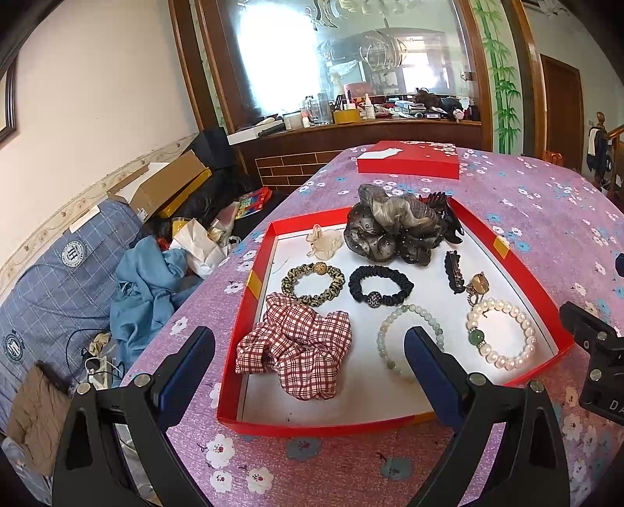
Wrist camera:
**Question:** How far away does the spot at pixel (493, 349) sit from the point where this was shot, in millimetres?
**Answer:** 134 mm

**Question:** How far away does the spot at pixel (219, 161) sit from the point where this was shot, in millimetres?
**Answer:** 1174 mm

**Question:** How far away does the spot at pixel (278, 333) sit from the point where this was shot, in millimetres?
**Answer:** 153 mm

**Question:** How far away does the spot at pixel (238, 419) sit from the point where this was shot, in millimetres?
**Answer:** 130 mm

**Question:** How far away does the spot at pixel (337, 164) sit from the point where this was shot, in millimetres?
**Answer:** 585 mm

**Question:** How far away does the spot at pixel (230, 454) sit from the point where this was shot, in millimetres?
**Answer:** 112 mm

